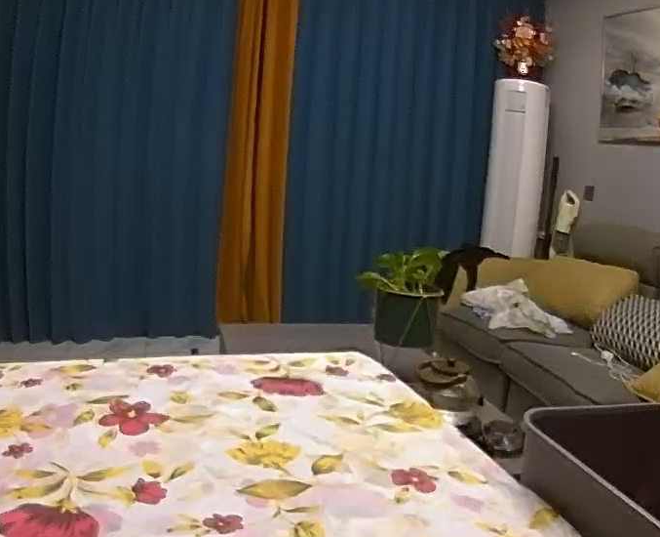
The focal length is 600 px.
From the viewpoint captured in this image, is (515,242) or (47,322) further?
(515,242)

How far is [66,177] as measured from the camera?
3.071 m

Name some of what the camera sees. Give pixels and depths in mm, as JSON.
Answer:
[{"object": "floral-clothed bench", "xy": [243, 520], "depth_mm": 372}]

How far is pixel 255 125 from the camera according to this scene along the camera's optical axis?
3.323m

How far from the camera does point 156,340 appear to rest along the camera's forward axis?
3.267 metres

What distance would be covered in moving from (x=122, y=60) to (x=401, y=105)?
163.7cm

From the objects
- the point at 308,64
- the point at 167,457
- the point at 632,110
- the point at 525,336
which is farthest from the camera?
the point at 308,64

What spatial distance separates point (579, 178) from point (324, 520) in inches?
136.57

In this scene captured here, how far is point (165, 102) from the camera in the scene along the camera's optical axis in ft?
10.402

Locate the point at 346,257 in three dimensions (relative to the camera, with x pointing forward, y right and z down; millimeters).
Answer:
(3560, 98, -68)

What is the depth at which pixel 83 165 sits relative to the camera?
3090mm

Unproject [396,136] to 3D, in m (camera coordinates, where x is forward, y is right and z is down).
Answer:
(3.543, 0.392, -0.810)

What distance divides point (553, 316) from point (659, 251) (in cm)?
62.9

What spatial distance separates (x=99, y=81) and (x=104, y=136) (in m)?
0.322

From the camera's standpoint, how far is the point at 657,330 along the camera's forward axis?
6.956ft

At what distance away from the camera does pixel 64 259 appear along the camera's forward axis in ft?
10.218

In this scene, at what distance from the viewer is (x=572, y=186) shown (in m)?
3.467

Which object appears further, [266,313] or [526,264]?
[266,313]
